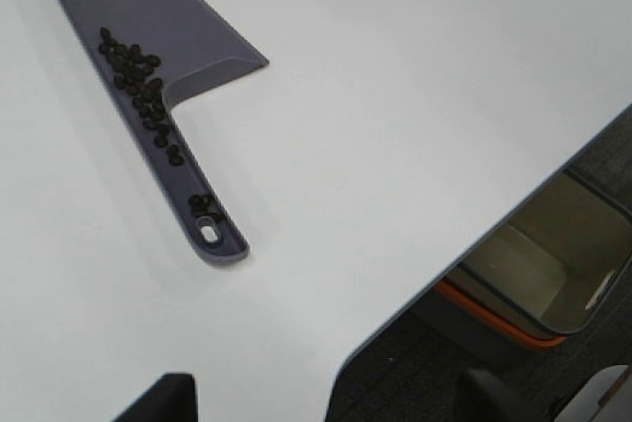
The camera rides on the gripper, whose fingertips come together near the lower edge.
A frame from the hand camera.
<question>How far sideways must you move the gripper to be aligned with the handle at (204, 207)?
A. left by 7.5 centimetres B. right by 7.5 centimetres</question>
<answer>A.</answer>
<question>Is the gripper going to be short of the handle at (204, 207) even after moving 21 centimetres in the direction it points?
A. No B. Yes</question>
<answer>B.</answer>
